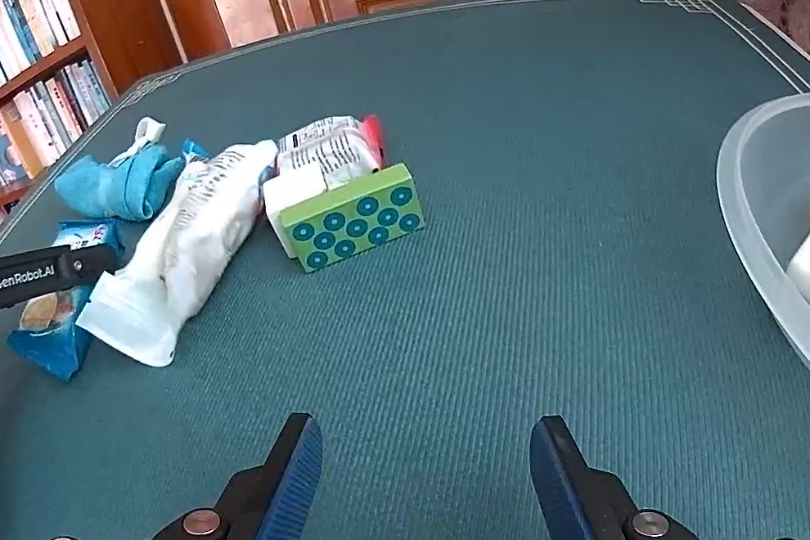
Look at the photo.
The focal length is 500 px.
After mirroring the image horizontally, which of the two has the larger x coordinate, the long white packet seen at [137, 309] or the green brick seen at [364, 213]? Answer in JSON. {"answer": "the long white packet"}
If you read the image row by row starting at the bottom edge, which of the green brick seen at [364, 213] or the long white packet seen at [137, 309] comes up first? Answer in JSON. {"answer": "the long white packet"}
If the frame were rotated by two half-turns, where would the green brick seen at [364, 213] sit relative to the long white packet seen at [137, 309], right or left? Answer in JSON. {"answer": "right"}
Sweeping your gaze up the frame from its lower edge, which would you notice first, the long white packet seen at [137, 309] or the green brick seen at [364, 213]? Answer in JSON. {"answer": "the long white packet"}
